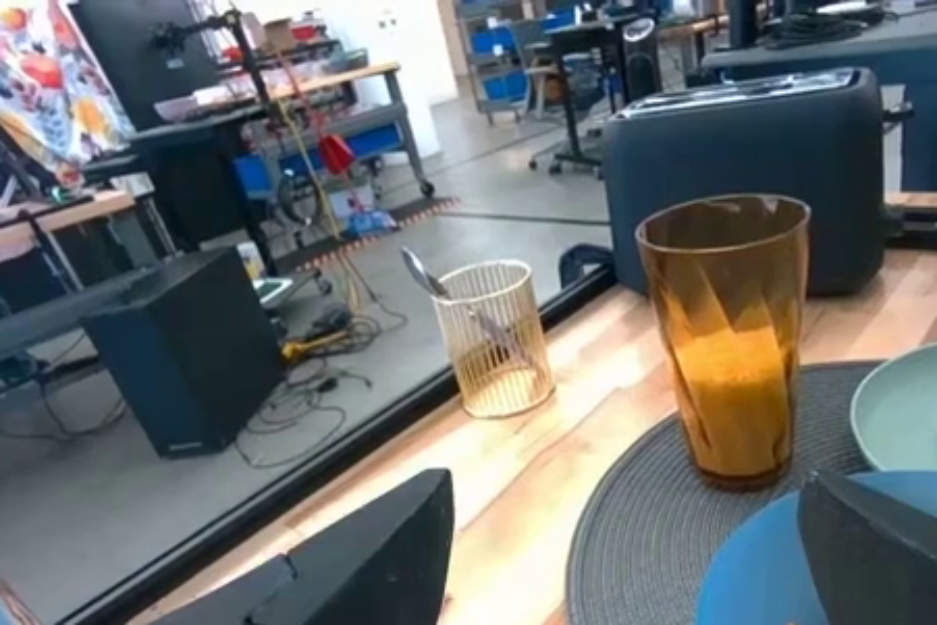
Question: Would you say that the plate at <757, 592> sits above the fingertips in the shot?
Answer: no

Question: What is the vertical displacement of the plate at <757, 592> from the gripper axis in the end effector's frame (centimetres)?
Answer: down 12 centimeters

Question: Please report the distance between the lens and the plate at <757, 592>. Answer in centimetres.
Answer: ~28 centimeters

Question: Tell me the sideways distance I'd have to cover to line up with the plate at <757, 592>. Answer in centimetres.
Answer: right 7 centimeters

